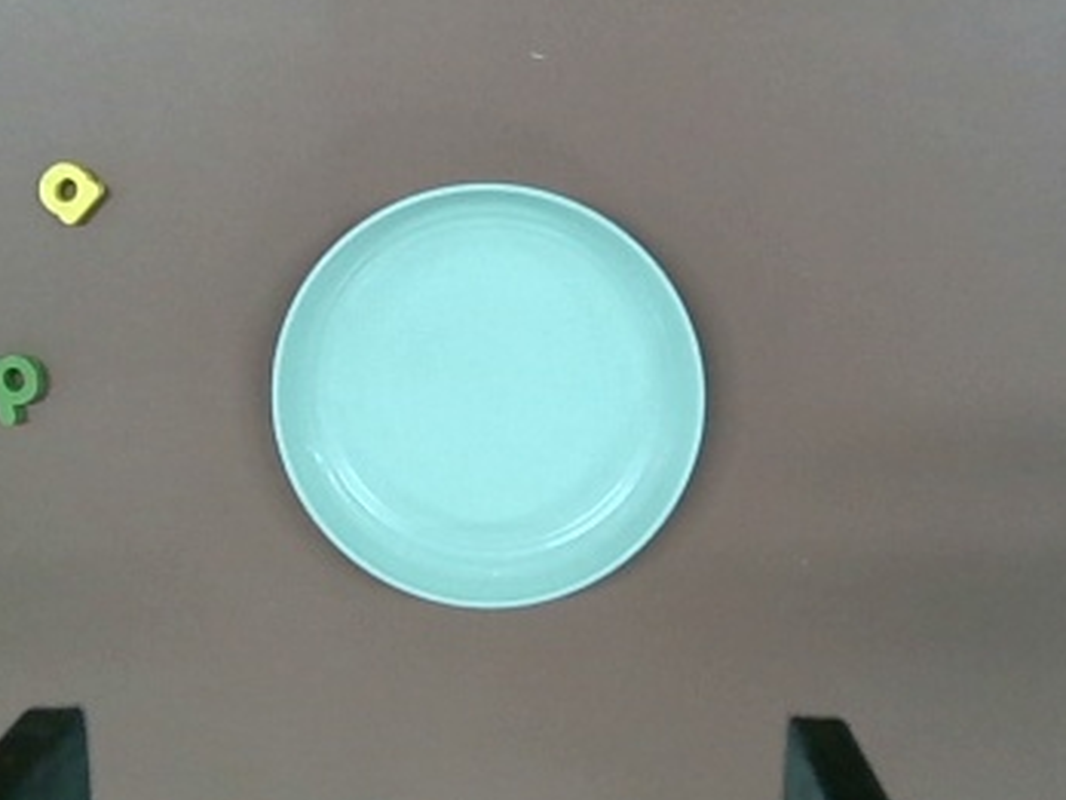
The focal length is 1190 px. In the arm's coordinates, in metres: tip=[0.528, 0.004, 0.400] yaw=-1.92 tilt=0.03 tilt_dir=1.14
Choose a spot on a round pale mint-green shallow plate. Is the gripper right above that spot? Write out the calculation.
Round pale mint-green shallow plate: at (488, 366)
Going straight down, the gripper lands at: (519, 342)
Gap right in the image ≈ -0.015 m
Gap up in the image ≈ -0.012 m
Image right, in the arm's axes = (cos(yaw), sin(yaw)) = (cos(-1.92), sin(-1.92)) = (-0.342, -0.940)
Image up, in the arm's axes = (-sin(yaw), cos(yaw)) = (0.940, -0.342)
Move = gap right × image right + gap up × image up = -0.015 × (-0.342, -0.940) + (-0.012) × (0.940, -0.342) = (-0.006, 0.018) m
Target = tip + move = (0.528, 0.004) + (-0.006, 0.018) = (0.522, 0.022) m
Distance to move = √((-0.006)² + 0.018²) = 0.019 m
Lined up (within 0.02 m)? 0.019 < 0.02, so yes
